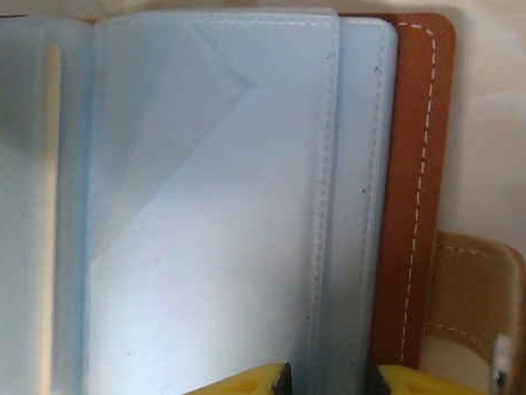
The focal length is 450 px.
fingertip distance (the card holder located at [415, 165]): 0.048 meters
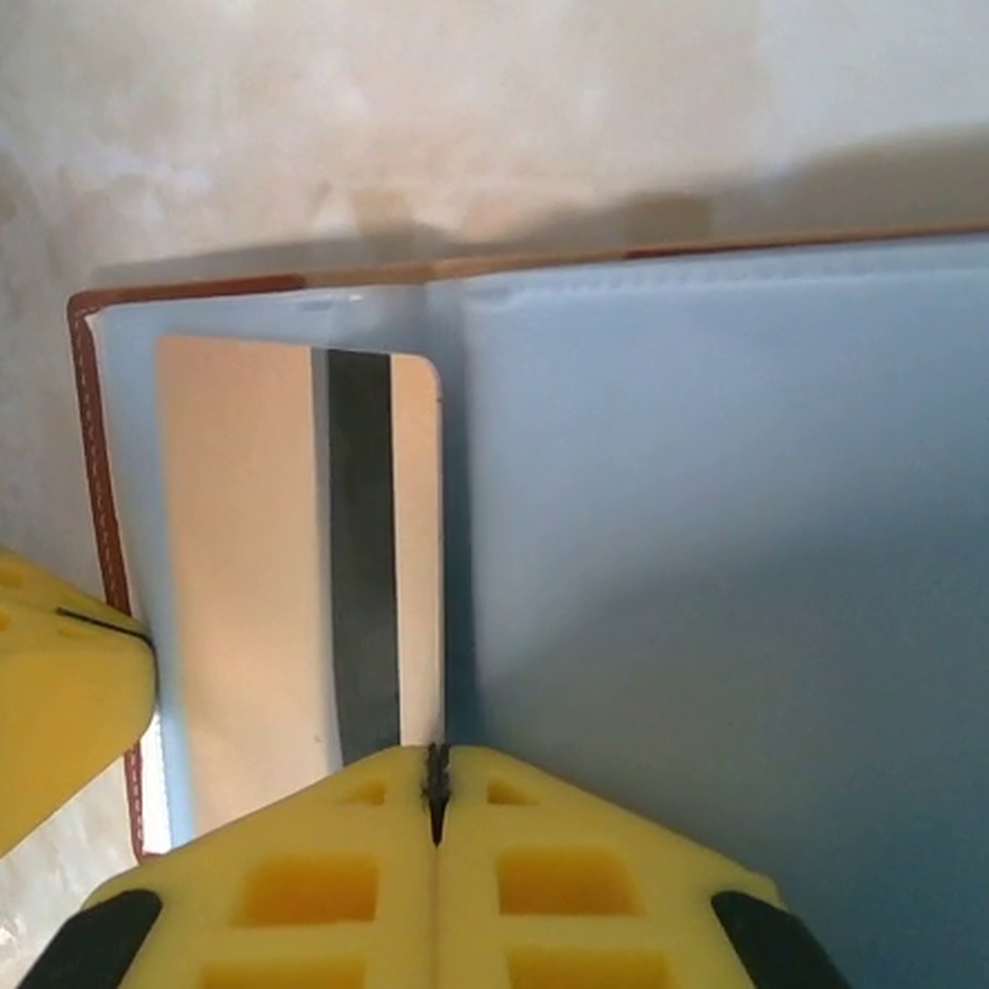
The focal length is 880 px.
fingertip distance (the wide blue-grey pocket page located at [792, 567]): 0.046 meters
